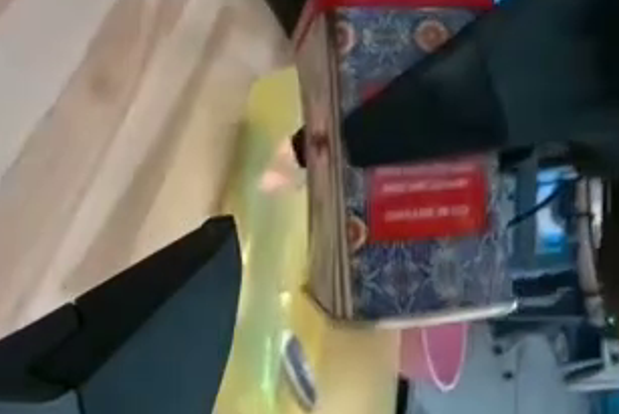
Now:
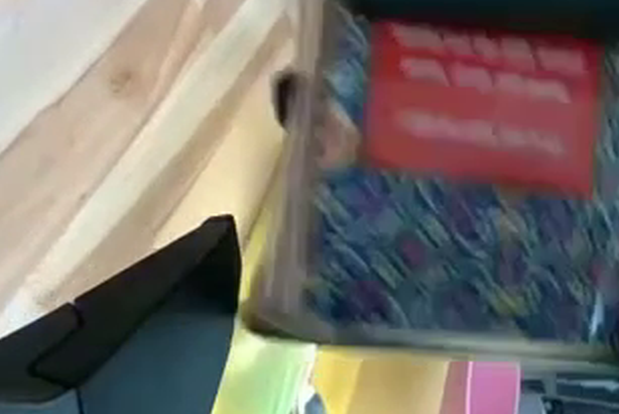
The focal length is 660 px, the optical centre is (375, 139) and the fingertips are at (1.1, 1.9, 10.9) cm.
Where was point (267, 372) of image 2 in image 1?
[260, 325]
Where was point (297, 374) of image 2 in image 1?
[279, 320]
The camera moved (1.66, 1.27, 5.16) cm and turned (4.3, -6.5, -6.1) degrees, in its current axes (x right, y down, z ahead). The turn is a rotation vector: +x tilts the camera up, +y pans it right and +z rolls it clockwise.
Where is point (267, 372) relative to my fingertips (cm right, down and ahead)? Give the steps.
Same point in image 1: (260, 325)
Lens distortion: small
Without the rotation = (260, 325) rotated by (-4.3, 6.5, 6.1) degrees = (312, 367)
Parallax in x = 312 − 267 = 45 px
Pixels from centre = 312 − 375 = -63 px
Depth = (focal length × move right − pixels from centre × move ahead) / parallax = (660 × 1.66 − (-63) × 5.16) / 45 = (1095.6 − (-325.08)) / 45 = 1420.68 / 45 = 31.6 cm
Right of the camera = (x − centre x) × depth / focal length = (267 − 375) × 31.6 / 660 = -5.2 cm
Down from the camera = (y − centre y) × depth / focal length = (372 − 139) × 31.6 / 660 = 11.2 cm
From the fingertips = (right, down, depth) − fingertips = (-5.2, 11.2, 31.6) − (1.1, 1.9, 10.9) = (-6.3, 9.3, 20.7) cm
Is that point where the fingertips would close? no
